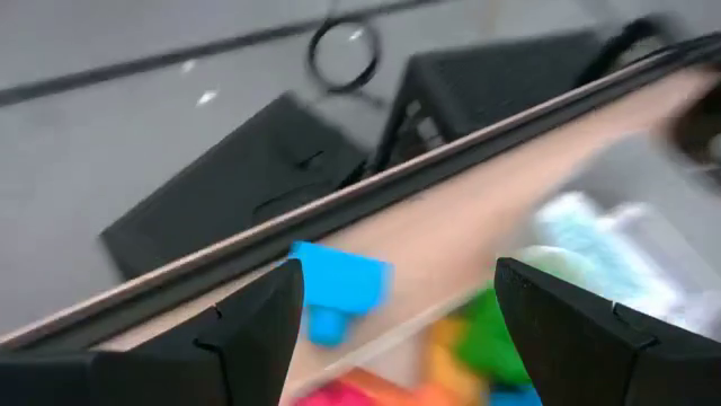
How much distance separates the camera from the point at [70, 140]? Tell me briefly. -> The depth of the point at [70, 140] is 47 inches.
Are the camera and the point at [452, 25] less than 100 inches apart? (Y/N) -> Y
Say which is more distant from the camera: the point at [608, 187] or the point at [346, 36]. Answer in a sentence. -> As for the point at [608, 187] and the point at [346, 36], the farther away is the point at [346, 36].
Depth check: is the point at [212, 326] in front of the point at [472, 327] from the camera's point of view? (Y/N) -> Y
Find the depth of the point at [390, 38]. Answer in a sentence. -> The picture puts the point at [390, 38] at a depth of 65 inches.
In three-dimensional space, how far apart are the point at [70, 140] and the point at [452, 25]? Answer in a sentence. -> The distance from the point at [70, 140] to the point at [452, 25] is 66 inches.
Report the point-to-point distance between the point at [608, 187] and the point at [212, 326]. Answer in a sentence. -> The point at [212, 326] lies at a distance from the point at [608, 187] of about 13 inches.
Work out how far the point at [472, 327] is from the point at [346, 36]. Answer in a sentence. -> A string stretched from the point at [472, 327] to the point at [346, 36] would measure 62 inches.
